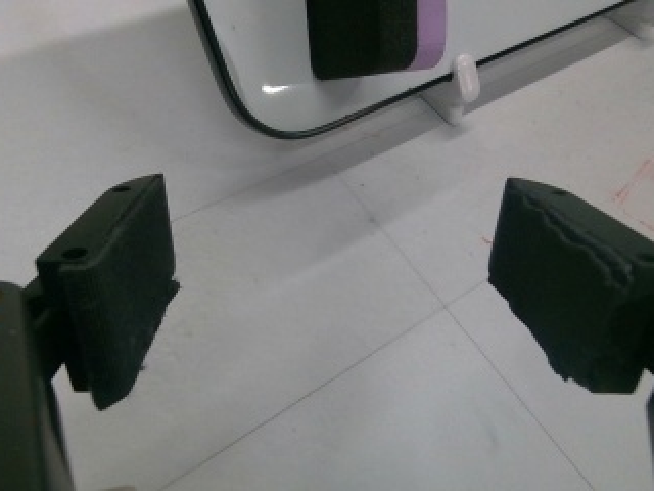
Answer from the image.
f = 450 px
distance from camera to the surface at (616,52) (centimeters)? 29.0 cm.
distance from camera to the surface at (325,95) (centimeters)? 19.0 cm.
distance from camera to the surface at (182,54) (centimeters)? 24.7 cm.
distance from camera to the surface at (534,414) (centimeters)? 16.8 cm.
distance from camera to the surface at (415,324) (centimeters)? 18.0 cm.
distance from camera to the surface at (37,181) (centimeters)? 19.5 cm.
